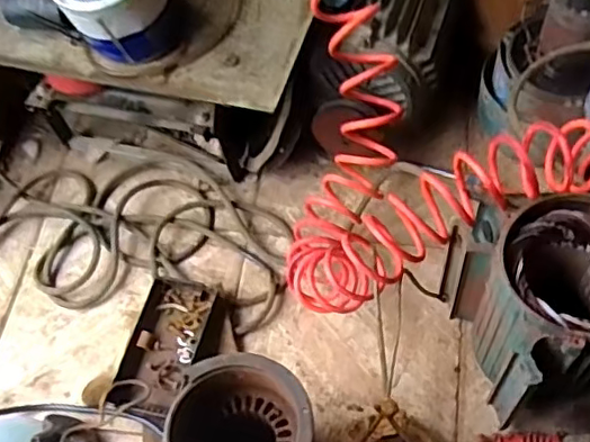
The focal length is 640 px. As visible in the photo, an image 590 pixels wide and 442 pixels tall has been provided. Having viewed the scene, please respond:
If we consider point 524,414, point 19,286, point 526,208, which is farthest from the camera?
point 19,286

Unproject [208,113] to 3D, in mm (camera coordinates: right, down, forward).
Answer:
(-107, -133, 874)

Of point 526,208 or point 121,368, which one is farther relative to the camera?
point 121,368

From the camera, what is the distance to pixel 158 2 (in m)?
0.763

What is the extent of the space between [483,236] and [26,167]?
0.706 meters

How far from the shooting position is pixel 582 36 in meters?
0.808

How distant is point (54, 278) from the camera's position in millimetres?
918

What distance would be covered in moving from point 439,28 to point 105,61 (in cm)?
43.7

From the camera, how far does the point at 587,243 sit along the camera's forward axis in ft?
2.204

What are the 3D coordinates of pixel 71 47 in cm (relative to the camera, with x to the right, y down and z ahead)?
(-26.0, -19.8, 83.2)

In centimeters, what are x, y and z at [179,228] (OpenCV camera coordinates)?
(-15.9, 1.7, 93.3)

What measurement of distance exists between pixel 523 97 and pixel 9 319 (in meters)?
0.756

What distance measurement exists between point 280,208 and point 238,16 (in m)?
0.257

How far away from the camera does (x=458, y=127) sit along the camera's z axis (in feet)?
3.284

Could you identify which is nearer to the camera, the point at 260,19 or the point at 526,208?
the point at 526,208

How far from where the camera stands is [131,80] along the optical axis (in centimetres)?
79.3

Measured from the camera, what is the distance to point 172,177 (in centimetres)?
98.9

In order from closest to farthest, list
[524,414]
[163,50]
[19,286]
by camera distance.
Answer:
[524,414] < [163,50] < [19,286]

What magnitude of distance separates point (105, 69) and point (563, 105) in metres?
0.578

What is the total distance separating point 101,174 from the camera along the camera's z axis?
1.009m

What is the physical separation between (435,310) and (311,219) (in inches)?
7.95

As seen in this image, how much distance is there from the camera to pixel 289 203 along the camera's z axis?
0.950 meters
